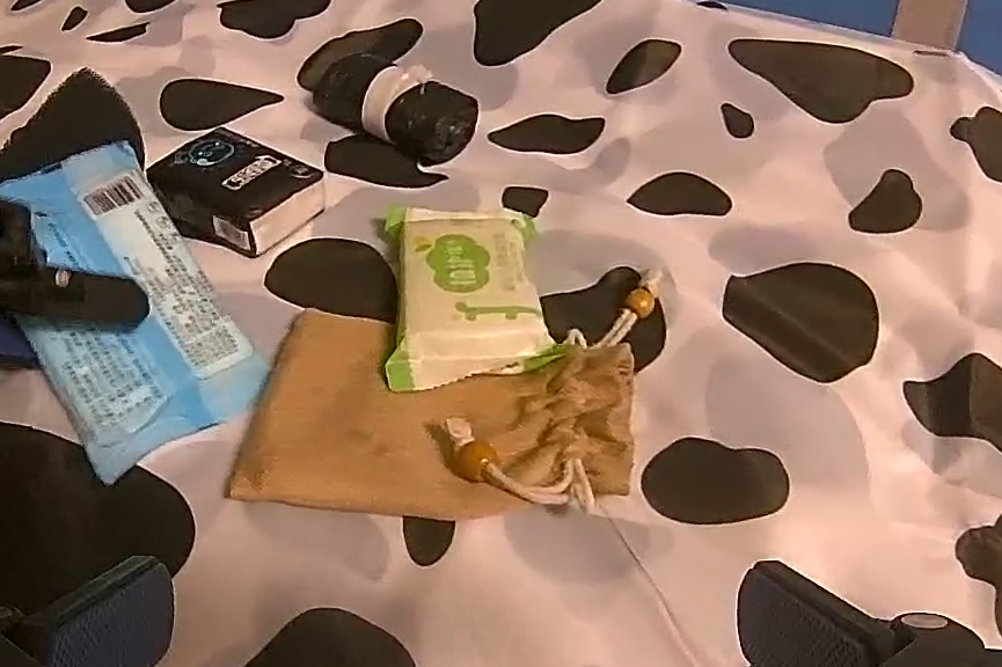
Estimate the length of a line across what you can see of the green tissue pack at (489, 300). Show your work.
Actual size ≈ 5.2 cm
Opposite edges: (399, 300), (539, 300)
Apparent size = 539 - 399 = 140 px
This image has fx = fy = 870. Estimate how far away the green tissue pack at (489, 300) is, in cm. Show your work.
Depth = focal length · actual size / apparent size = 870 · 5.2 / 140 = 32.3 cm
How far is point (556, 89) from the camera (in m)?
0.470
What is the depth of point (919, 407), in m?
0.314
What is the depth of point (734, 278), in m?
0.364
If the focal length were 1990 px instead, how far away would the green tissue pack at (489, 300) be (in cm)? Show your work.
Depth = focal length · actual size / apparent size = 1990 · 5.2 / 140 = 73.9 cm
